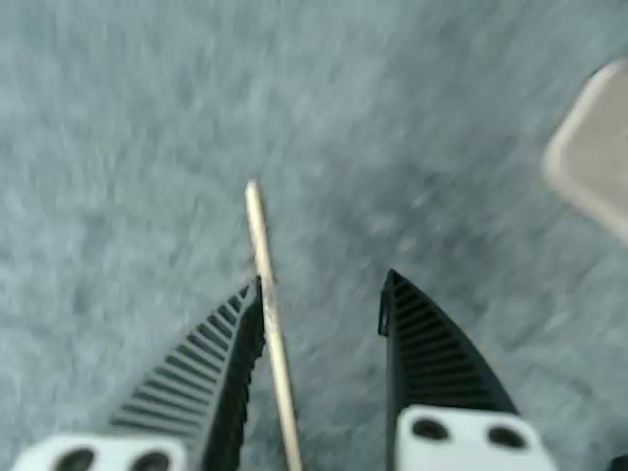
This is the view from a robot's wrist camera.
the spot at (x=297, y=159) camera depth:
0.194 m
Euclidean the spot at (x=297, y=159)–the spot at (x=157, y=186):
0.061 m
the spot at (x=343, y=314) camera distance:
0.206 m
range the spot at (x=344, y=206) to the spot at (x=80, y=233):
0.113 m
depth to the spot at (x=157, y=186):
0.189 m
the spot at (x=471, y=366) distance to camera:
0.091 m
